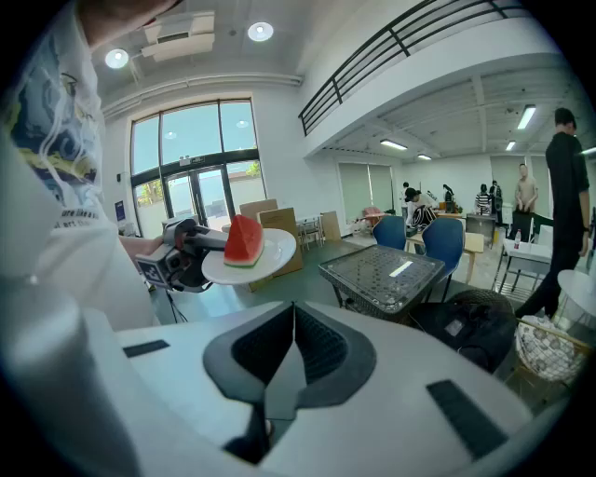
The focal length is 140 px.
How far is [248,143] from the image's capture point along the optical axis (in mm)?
3295

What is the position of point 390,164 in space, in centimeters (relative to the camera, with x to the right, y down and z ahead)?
(404.8, -307.1, 509.2)

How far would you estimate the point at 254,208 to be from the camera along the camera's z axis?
2.571 meters

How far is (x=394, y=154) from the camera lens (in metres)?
4.377

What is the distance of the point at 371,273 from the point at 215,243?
83.0 centimetres

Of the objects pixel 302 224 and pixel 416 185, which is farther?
pixel 416 185

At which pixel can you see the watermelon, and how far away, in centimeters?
(245, 241), 18.6 centimeters

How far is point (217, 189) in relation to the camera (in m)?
3.252

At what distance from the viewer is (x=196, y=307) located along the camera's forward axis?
1.655 m

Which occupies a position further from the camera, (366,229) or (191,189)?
(366,229)

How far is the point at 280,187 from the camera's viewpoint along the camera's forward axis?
11.824 ft

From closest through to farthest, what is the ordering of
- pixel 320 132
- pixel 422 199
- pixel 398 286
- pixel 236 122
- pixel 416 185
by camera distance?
1. pixel 398 286
2. pixel 422 199
3. pixel 320 132
4. pixel 236 122
5. pixel 416 185

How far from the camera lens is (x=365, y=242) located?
3661 millimetres

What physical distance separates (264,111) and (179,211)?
3.526m

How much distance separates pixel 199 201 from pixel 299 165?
280.5 centimetres

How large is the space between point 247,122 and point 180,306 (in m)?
4.501

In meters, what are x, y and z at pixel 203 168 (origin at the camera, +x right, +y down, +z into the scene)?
(-2.375, -1.696, 2.988)

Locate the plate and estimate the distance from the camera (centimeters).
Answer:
(271, 257), 19.4 centimeters

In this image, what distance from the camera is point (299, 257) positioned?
2.369m
